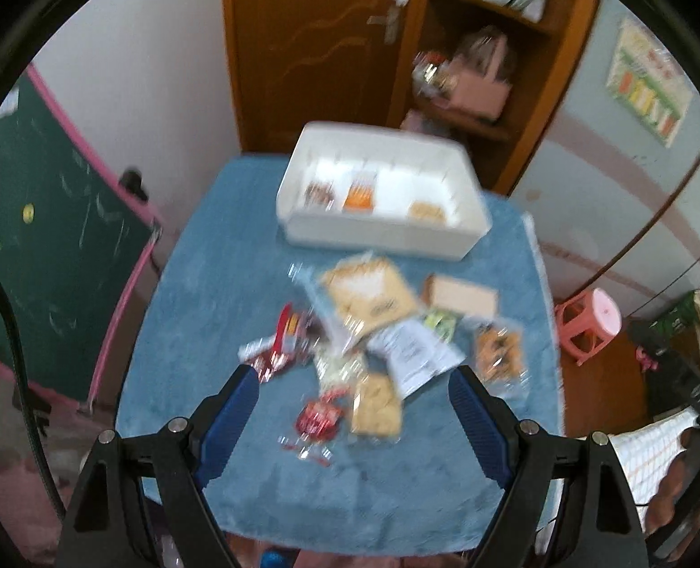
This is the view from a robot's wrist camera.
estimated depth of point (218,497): 235 mm.
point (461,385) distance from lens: 99 mm.
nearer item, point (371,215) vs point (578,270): Point (371,215).
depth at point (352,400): 291 mm.
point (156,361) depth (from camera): 313 mm.
